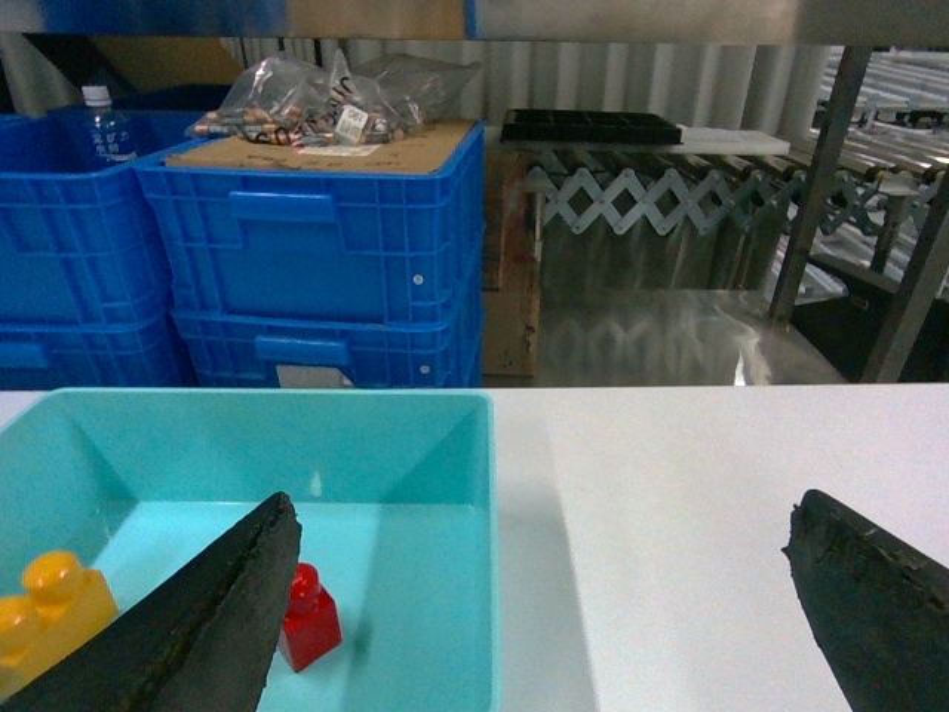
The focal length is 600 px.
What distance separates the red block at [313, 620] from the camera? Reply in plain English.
Roughly 33.6 cm.
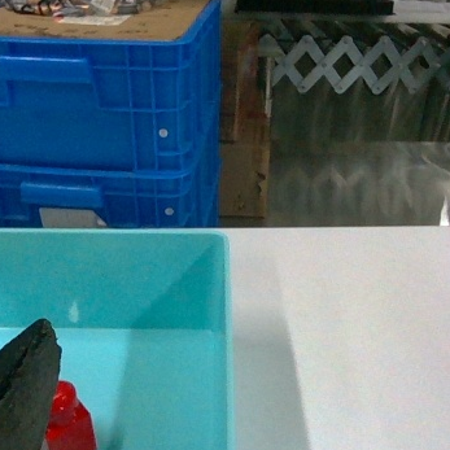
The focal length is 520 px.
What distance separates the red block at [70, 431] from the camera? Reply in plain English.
Roughly 33.5 cm.
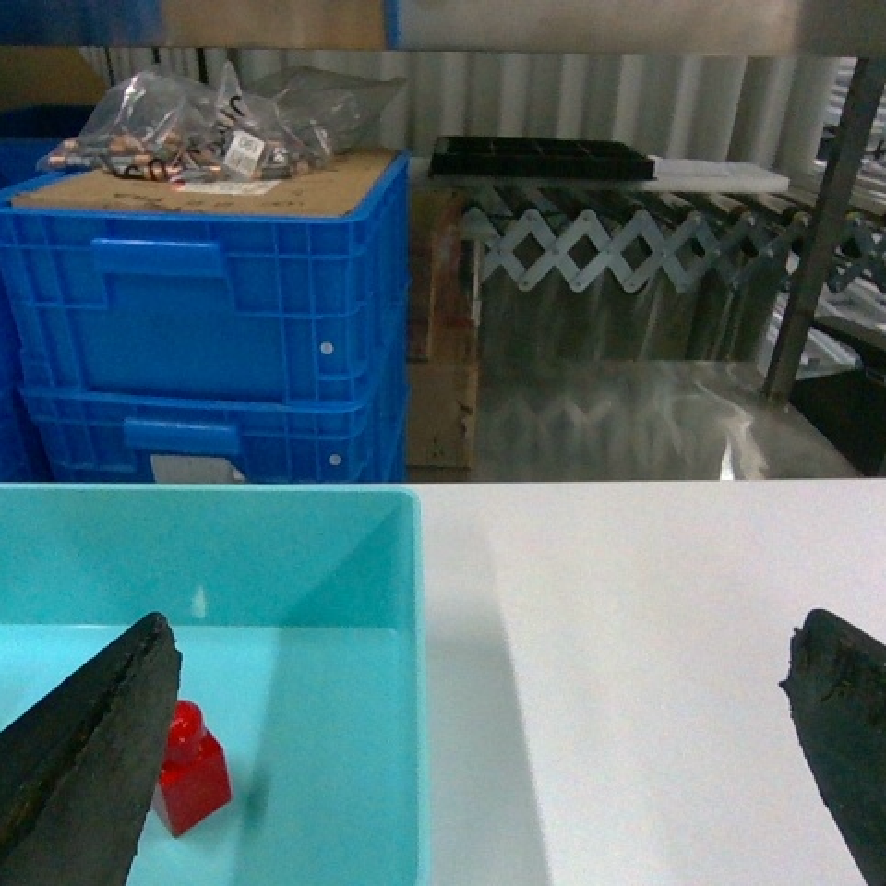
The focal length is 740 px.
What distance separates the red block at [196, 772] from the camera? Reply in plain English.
Roughly 33.5 cm.
